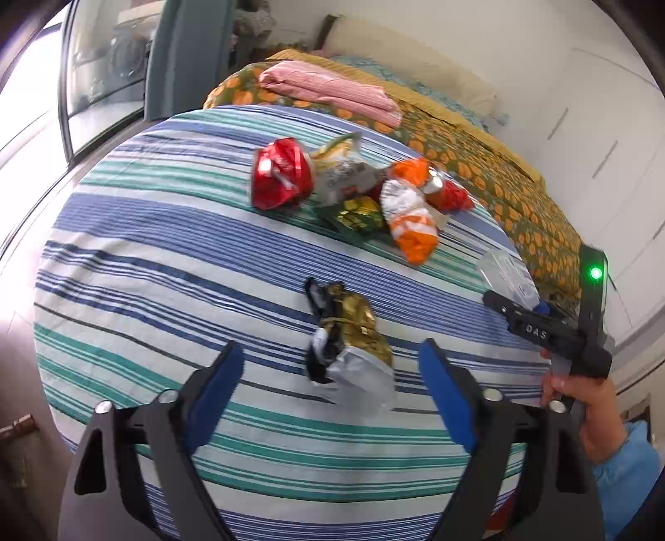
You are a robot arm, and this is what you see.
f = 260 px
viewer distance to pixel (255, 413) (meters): 0.122
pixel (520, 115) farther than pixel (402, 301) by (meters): 1.543
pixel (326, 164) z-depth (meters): 0.233
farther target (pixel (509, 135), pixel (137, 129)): pixel (509, 135)
